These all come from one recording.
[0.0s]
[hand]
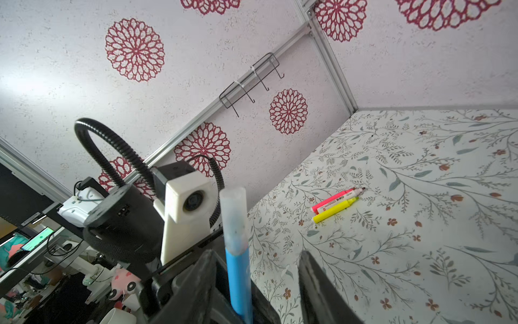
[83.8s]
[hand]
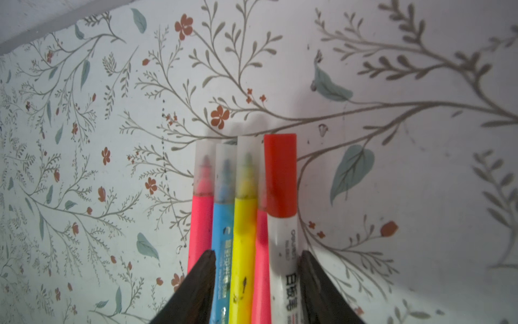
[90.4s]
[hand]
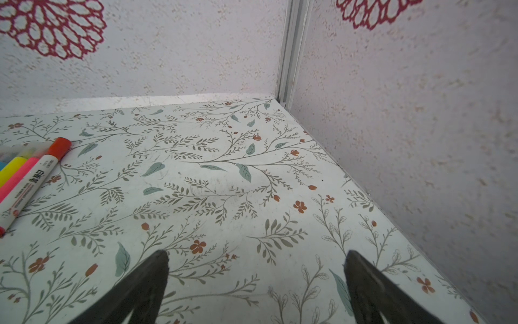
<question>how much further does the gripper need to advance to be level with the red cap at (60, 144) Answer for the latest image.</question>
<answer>Roughly 18.1 centimeters.</answer>
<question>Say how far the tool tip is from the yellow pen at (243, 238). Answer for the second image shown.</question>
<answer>roughly 1.5 centimeters</answer>
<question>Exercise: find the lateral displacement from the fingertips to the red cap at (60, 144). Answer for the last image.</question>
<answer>I'd say 28.1 centimeters left.</answer>
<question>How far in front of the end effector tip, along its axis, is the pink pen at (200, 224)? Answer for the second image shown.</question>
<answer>Approx. 3.0 centimeters.</answer>
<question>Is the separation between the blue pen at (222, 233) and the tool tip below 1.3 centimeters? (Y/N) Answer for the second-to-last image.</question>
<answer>N</answer>
